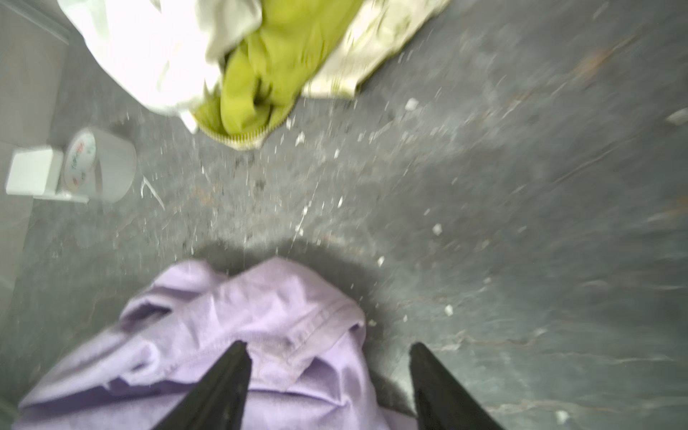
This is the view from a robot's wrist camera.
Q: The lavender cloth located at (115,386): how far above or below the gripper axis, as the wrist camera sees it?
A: down: 10.6 centimetres
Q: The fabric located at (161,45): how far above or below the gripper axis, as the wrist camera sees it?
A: up: 11.7 centimetres
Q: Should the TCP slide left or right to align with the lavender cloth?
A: left
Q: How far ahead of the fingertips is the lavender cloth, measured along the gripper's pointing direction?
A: about 5.0 centimetres
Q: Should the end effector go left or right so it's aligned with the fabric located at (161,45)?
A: left
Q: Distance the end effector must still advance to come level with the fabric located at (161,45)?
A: about 19.2 centimetres
